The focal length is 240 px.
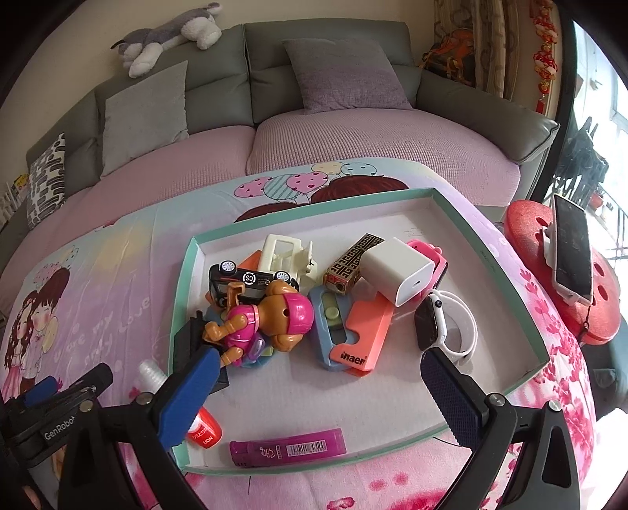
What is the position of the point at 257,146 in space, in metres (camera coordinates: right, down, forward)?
(-0.162, -0.348, 0.559)

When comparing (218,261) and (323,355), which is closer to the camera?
(323,355)

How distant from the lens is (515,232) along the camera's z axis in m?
0.260

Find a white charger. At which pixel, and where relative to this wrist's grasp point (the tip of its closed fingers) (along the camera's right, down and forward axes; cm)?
(397, 270), offset (5.3, -4.1, 3.1)

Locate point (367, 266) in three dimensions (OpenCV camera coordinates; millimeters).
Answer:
(37, -8, 178)

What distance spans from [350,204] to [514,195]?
763mm

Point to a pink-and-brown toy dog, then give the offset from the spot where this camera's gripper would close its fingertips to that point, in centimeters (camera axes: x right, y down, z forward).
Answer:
[271, 321], offset (-3.2, -0.7, 2.6)

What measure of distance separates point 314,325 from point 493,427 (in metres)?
0.142

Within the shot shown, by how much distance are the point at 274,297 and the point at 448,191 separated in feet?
1.017

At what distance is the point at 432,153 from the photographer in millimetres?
470

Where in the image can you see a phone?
[573, 251]

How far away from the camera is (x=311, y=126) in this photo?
1.754 ft

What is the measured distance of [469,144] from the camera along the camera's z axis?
498mm

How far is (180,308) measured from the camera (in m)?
0.193

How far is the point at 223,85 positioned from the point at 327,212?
35.59 inches

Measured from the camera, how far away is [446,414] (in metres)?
0.075

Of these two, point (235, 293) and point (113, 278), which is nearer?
point (235, 293)

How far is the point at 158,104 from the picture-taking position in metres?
0.563

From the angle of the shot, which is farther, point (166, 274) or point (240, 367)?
point (166, 274)

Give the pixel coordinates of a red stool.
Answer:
(605,314)

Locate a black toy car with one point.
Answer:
(243, 279)

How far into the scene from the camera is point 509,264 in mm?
214

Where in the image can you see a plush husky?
[172,35]
